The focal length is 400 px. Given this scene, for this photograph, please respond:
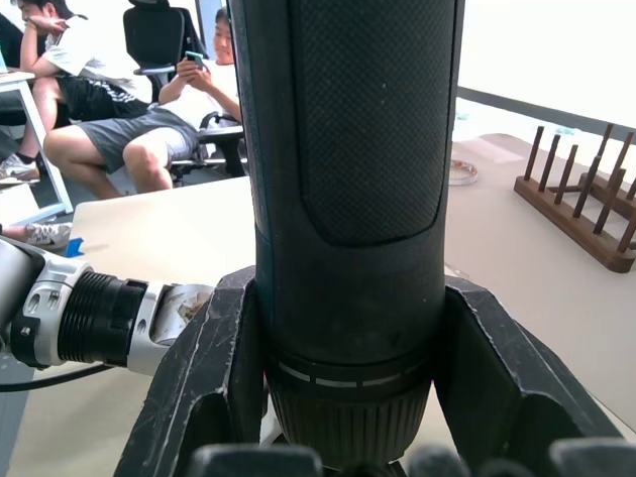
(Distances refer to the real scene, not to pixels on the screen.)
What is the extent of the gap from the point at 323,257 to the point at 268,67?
0.03 metres

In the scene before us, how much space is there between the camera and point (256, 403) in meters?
0.07

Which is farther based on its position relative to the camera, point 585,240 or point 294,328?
point 585,240

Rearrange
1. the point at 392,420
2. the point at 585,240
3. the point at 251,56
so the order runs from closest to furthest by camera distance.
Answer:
the point at 251,56, the point at 392,420, the point at 585,240

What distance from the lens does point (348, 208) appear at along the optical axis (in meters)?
0.06

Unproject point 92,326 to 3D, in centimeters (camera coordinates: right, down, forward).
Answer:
(-14.1, 5.5, 24.6)

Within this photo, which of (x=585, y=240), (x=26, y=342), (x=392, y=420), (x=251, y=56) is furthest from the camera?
(x=585, y=240)

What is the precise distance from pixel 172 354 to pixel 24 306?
235 millimetres

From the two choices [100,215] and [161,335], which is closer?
[161,335]

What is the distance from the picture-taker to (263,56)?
0.06 metres

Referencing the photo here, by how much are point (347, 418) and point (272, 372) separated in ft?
0.06

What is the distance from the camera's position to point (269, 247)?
7.0cm

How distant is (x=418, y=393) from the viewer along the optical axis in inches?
3.19

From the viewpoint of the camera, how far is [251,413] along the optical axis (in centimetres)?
6.8

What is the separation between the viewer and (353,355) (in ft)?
0.24

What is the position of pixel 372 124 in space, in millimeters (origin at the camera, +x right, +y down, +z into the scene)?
(8, -17, 57)

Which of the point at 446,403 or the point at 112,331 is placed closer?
the point at 446,403

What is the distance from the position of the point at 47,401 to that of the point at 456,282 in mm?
331

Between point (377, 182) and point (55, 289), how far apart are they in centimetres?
25.6

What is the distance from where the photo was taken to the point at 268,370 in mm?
86

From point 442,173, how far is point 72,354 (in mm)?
267

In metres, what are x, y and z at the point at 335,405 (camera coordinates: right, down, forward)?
(0.003, 0.032, 0.077)

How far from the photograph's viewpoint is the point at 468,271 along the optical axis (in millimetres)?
419
